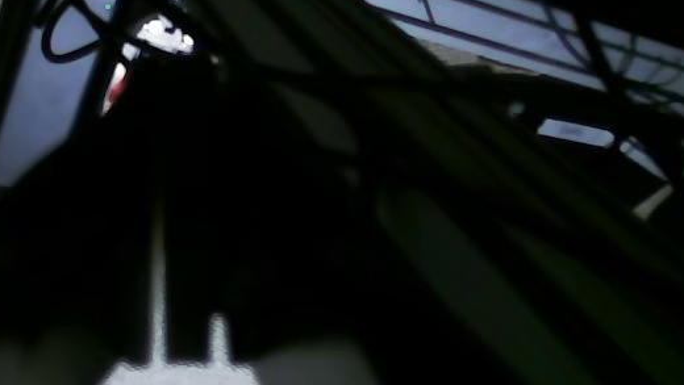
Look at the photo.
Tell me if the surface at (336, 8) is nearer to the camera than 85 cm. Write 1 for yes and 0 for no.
1
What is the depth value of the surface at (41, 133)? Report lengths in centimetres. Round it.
roughly 58 cm
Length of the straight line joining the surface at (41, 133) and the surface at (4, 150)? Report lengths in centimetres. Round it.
roughly 4 cm
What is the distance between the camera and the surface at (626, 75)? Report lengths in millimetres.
roughly 793 mm
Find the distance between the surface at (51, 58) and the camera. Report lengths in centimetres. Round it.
roughly 54 cm
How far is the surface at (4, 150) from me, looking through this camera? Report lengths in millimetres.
roughly 580 mm
